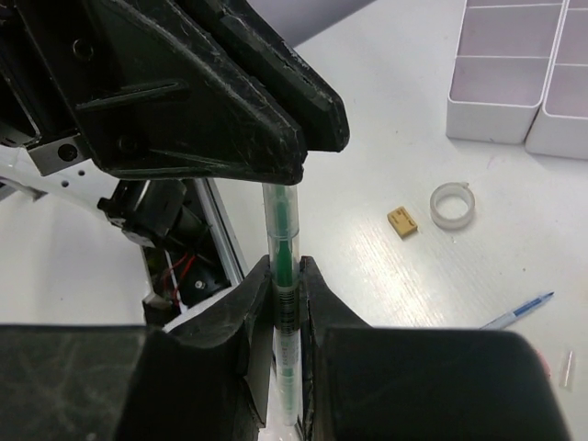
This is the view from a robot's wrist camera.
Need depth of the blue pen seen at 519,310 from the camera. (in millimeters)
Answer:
359
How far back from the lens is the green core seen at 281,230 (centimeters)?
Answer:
11
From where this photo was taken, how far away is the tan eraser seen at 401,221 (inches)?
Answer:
17
